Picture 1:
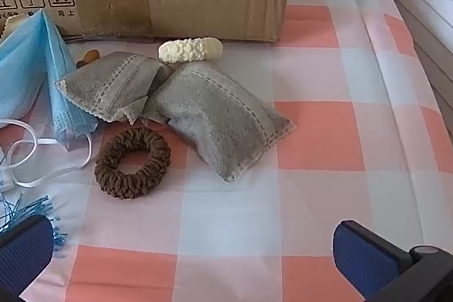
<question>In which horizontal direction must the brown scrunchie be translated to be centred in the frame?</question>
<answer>right</answer>
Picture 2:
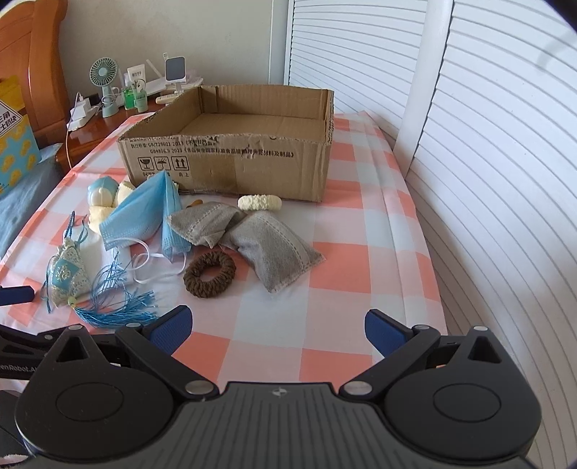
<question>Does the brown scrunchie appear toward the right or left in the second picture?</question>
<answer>left</answer>
